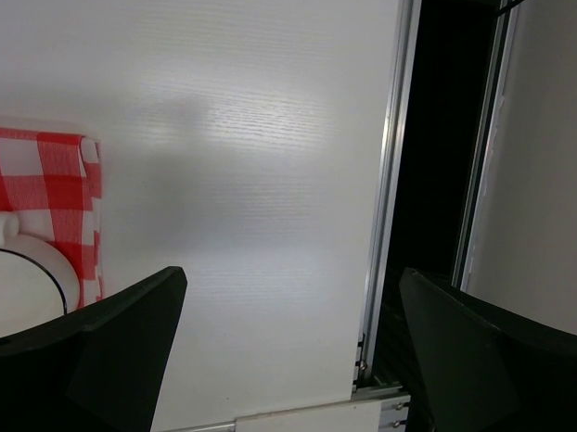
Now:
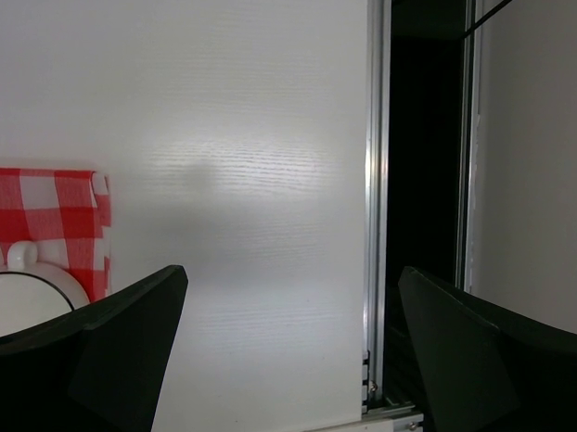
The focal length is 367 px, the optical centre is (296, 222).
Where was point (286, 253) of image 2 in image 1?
[289, 235]
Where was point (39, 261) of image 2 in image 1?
[21, 233]
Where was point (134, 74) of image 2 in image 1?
[130, 24]
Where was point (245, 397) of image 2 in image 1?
[238, 375]
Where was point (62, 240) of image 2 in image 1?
[47, 211]
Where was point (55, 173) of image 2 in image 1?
[38, 137]
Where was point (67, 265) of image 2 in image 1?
[52, 238]
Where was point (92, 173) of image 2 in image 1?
[81, 138]
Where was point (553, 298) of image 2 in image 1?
[554, 296]
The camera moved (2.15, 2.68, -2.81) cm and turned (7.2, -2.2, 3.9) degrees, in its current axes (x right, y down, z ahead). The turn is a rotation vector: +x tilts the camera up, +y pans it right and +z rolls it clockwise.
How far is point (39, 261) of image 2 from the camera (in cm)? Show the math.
Match in image 1: (21, 233)
Lens distortion: small
With the camera's turn undone = (21, 233) rotated by (-7.2, 2.2, -3.9) degrees = (41, 297)
Parallax in y = 297 − 261 = 36 px
Pixels from centre = 297 − 222 = 75 px
Depth = (focal length × move down − pixels from centre × move ahead) / parallax = (367 × 2.68 − 75 × (-2.81)) / 36 = (983.56 − (-210.75)) / 36 = 1194.31 / 36 = 33.2 cm
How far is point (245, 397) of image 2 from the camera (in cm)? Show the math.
Match in image 1: (238, 375)
Lens distortion: small
With the camera's turn undone = (238, 375) rotated by (-7.2, 2.2, -3.9) degrees = (262, 435)
Parallax in y = 435 − 397 = 38 px
Pixels from centre = 435 − 222 = 213 px
Depth = (focal length × move down − pixels from centre × move ahead) / parallax = (367 × 2.68 − 213 × (-2.81)) / 38 = (983.56 − (-598.53)) / 38 = 1582.09 / 38 = 41.6 cm
